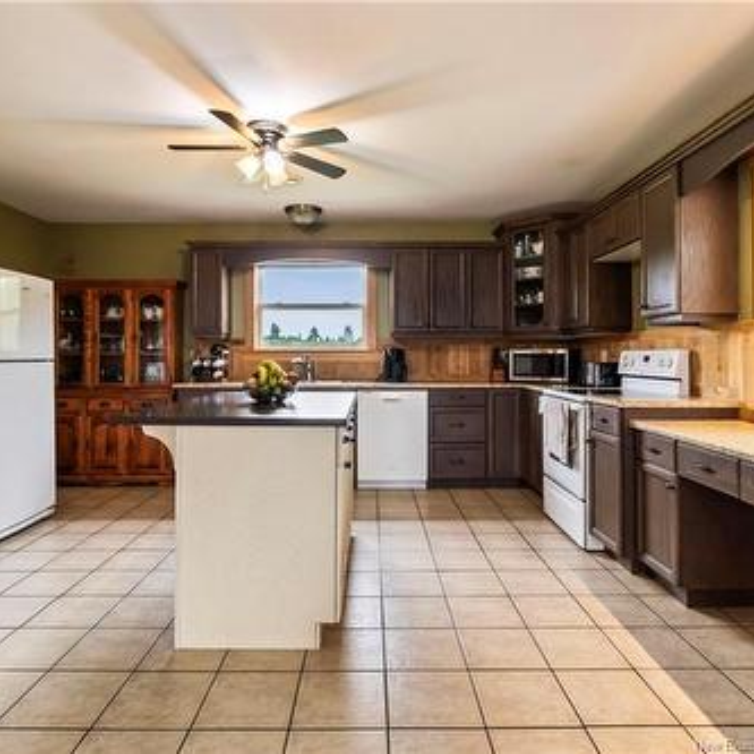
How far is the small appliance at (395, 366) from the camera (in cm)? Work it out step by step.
Opposite edges: (394, 344), (394, 382)
True size ≈ 35.6 cm
Size in pixels = 382 - 344 = 38 px
Focal length ≈ 630 px
Depth = focal length × true size / size in pixels = 630 × 35.6 / 38 = 590.2 cm
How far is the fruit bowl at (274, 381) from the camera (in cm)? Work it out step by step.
Opposite edges: (248, 384), (295, 384)
True size ≈ 23.4 cm
Size in pixels = 295 - 248 = 47 px
Depth = focal length × true size / size in pixels = 630 × 23.4 / 47 = 313.7 cm
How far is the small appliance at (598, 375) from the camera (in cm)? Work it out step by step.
Opposite edges: (581, 378), (620, 378)
True size ≈ 30.4 cm
Size in pixels = 620 - 581 = 39 px
Depth = focal length × true size / size in pixels = 630 × 30.4 / 39 = 491.1 cm
